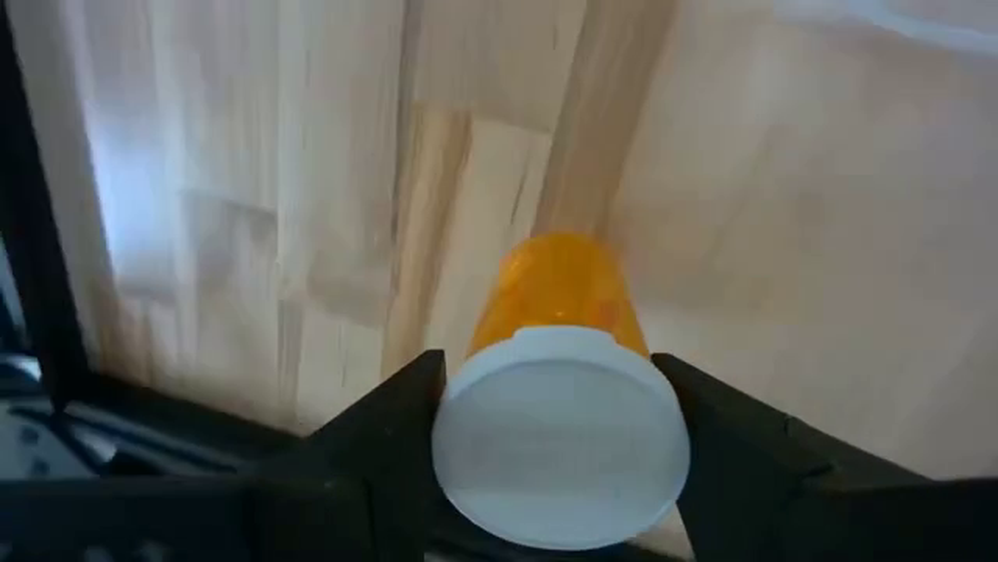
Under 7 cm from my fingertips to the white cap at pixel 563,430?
yes
